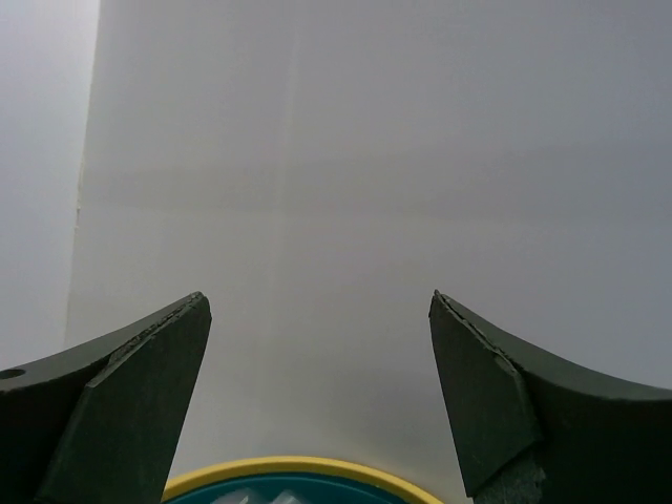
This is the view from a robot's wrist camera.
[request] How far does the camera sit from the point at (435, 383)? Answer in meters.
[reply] 0.330 m
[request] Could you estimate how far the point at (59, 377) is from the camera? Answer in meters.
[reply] 0.072 m
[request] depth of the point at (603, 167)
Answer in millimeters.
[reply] 281 mm
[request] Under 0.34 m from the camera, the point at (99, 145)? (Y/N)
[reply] N
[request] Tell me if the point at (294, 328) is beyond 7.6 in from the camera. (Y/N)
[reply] Y
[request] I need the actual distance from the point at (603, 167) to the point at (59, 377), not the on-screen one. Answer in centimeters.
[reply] 32.4 cm
